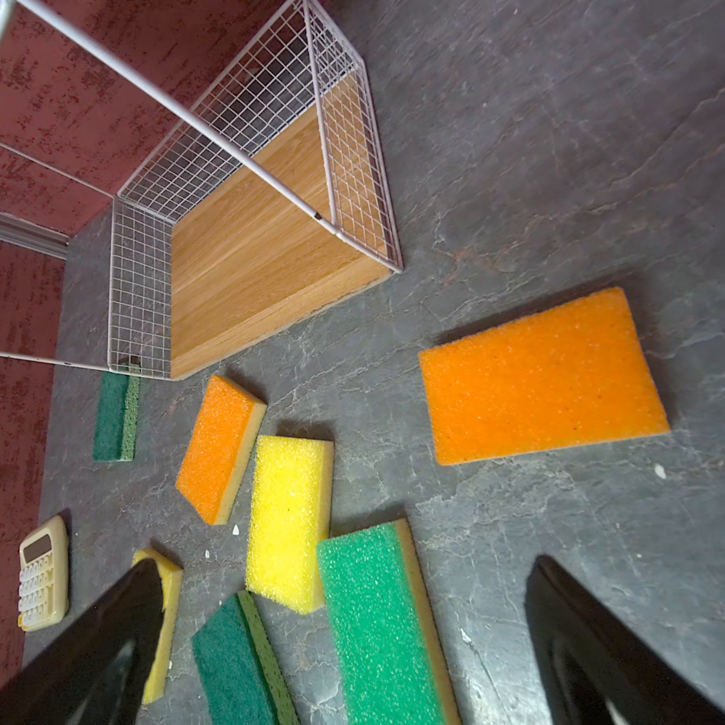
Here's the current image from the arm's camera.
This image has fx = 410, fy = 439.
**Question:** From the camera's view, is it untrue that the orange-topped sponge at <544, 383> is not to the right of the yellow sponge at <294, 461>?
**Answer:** yes

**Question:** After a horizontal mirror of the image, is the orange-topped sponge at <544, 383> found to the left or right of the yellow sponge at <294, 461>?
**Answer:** left

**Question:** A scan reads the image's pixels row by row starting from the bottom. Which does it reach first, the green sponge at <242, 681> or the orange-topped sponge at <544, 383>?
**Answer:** the green sponge

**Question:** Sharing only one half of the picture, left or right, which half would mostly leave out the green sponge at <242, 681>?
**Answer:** right

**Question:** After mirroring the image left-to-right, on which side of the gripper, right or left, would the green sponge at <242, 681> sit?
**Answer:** right

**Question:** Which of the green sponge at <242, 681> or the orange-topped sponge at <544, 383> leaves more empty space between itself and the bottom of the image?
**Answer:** the orange-topped sponge

